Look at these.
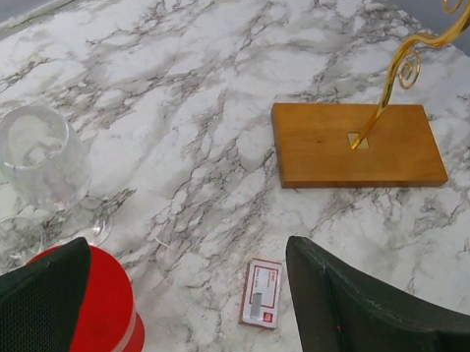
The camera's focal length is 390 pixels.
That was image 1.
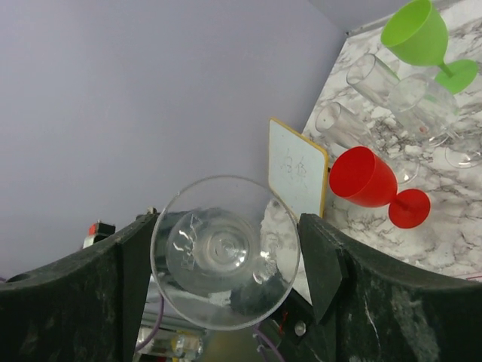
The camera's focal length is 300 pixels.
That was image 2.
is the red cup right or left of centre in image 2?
right
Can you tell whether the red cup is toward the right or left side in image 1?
left
